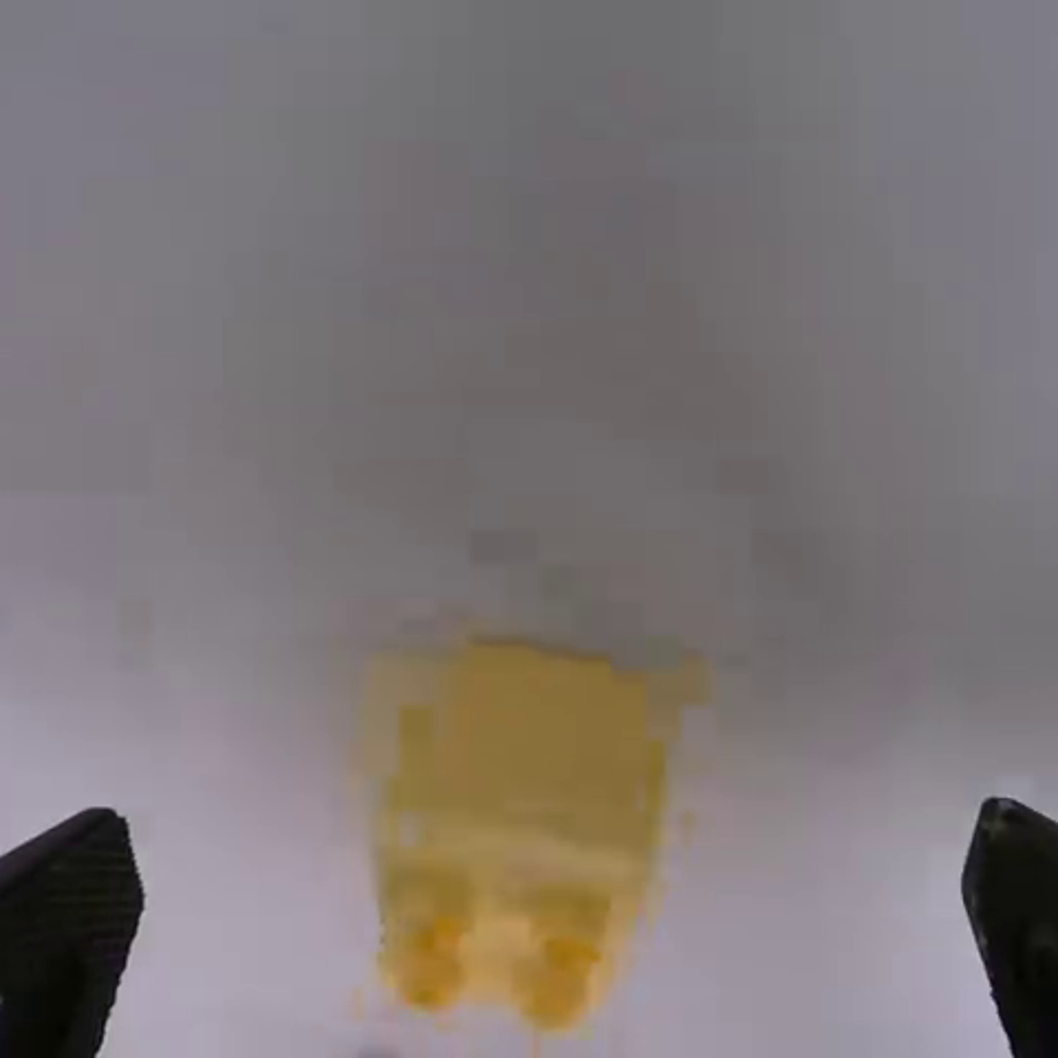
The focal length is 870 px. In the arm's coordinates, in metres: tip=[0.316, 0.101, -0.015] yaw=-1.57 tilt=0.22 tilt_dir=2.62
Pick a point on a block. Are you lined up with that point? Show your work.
Block: pixel (530, 796)
Where the gripper would land: (564, 731)
Offset right in the image ~ -0.004 m
Offset up in the image ~ -0.006 m
Image right, in the arm's axes = (cos(yaw), sin(yaw)) = (cos(-1.57), sin(-1.57)) = (0.001, -1.000)
Image up, in the arm's axes = (-sin(yaw), cos(yaw)) = (1.000, 0.001)
Move = offset right * image right + offset up * image up = -0.004 * (0.001, -1.000) + (-0.006) * (1.000, 0.001) = (-0.006, 0.004) m
Goal = tip + move = (0.316, 0.101) + (-0.006, 0.004) = (0.310, 0.105) m
Distance to move = sqrt((-0.006)**2 + 0.004**2) = 0.007 m
Lined up (within 0.02 m)? 0.007 < 0.02, so yes
